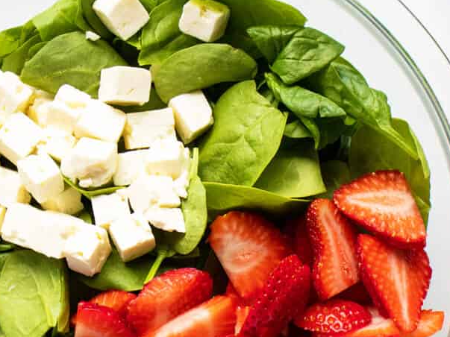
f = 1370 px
Operator: Compute the depth of the baby spinach leaf at (x=71, y=63) in camera coordinates. (Unit: mm) Leave out the unit.
Robot: 511
